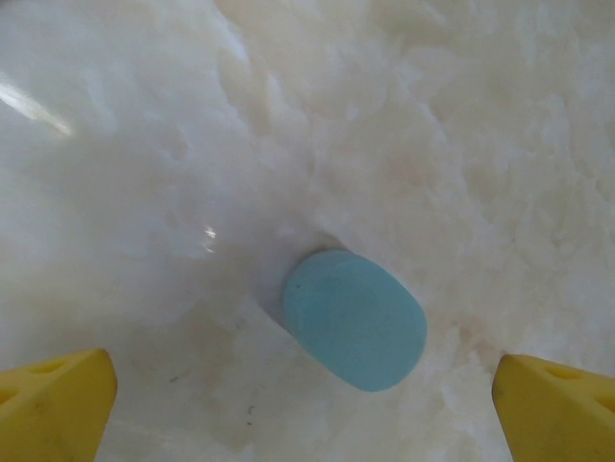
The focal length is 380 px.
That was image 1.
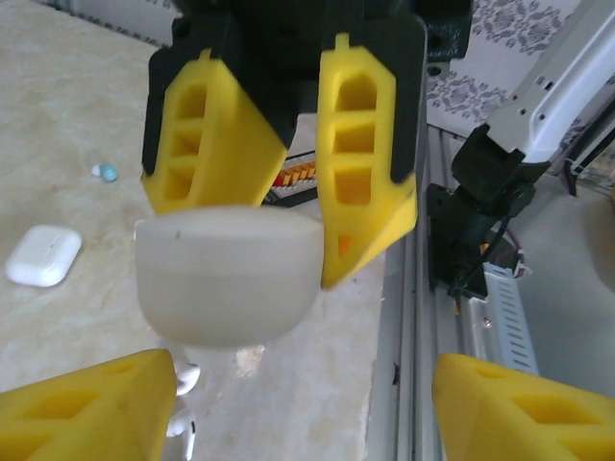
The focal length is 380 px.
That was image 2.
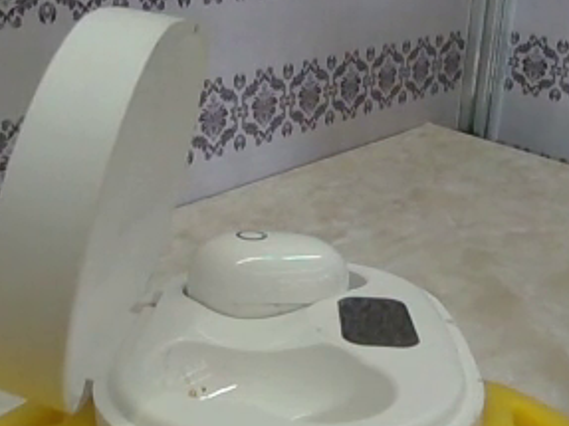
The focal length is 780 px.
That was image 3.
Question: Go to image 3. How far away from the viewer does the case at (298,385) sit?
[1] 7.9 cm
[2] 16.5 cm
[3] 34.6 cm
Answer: [1] 7.9 cm

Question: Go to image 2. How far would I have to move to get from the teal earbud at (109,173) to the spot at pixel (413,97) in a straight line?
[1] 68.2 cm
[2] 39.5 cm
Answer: [2] 39.5 cm

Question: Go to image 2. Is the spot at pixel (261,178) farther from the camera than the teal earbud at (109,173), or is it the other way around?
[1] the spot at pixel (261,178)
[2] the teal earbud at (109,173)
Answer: [2] the teal earbud at (109,173)

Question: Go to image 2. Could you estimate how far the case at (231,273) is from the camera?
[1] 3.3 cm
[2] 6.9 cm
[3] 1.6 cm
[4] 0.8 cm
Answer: [2] 6.9 cm

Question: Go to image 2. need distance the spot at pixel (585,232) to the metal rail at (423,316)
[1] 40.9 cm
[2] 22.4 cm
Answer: [1] 40.9 cm

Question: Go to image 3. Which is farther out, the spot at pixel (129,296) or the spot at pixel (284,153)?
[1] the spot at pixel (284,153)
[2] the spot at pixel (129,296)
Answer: [1] the spot at pixel (284,153)

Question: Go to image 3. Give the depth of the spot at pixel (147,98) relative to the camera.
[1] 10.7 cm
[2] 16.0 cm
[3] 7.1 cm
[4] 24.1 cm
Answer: [3] 7.1 cm

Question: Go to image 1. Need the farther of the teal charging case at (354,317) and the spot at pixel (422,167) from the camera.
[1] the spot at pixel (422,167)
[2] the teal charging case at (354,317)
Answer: [1] the spot at pixel (422,167)

